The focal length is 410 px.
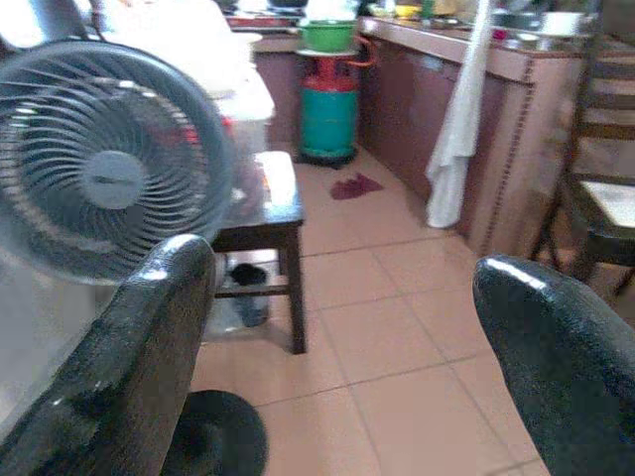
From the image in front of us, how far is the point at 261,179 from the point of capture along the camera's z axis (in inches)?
31.38

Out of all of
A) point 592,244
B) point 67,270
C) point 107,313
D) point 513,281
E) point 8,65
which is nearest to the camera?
point 107,313

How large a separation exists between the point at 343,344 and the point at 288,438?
0.979 feet

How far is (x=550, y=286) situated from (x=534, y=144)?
1.33m

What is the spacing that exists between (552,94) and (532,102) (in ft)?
0.20

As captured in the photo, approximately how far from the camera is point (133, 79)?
39.7 centimetres

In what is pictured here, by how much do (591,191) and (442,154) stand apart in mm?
522

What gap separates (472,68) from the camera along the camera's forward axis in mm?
1264

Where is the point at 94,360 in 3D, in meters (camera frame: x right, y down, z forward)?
(-0.032, 0.018, 0.057)

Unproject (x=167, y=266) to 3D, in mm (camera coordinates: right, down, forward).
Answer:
(-31, 6, 80)

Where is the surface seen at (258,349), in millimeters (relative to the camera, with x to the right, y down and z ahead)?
(-170, 302, 1075)

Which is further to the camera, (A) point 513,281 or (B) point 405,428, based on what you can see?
(B) point 405,428

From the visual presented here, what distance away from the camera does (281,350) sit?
42.30 inches

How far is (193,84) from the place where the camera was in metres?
0.42

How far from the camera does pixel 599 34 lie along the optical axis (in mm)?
1017

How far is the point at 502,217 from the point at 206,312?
4.639ft

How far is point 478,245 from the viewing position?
1445 millimetres

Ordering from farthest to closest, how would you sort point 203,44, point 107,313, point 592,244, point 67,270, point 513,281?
point 592,244
point 203,44
point 67,270
point 513,281
point 107,313

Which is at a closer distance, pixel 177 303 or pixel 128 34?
pixel 177 303

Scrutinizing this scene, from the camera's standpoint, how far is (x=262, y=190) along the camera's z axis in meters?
0.82

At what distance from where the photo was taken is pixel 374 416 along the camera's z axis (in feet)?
3.04

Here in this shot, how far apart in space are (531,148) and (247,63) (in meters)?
0.91

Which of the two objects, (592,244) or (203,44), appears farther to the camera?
(592,244)
